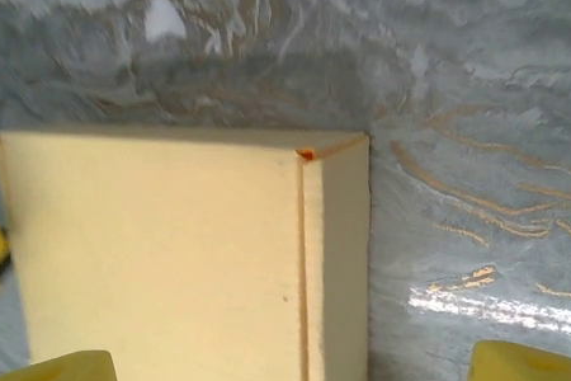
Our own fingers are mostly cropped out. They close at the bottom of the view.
> What's the left-right separation from the fingertips to the paper box at 196,253, in inches?
left by 1.2
> How far in the gripper's pointing direction does the paper box at 196,253 lie beyond the fingertips, in inches? Just the number.
2.6
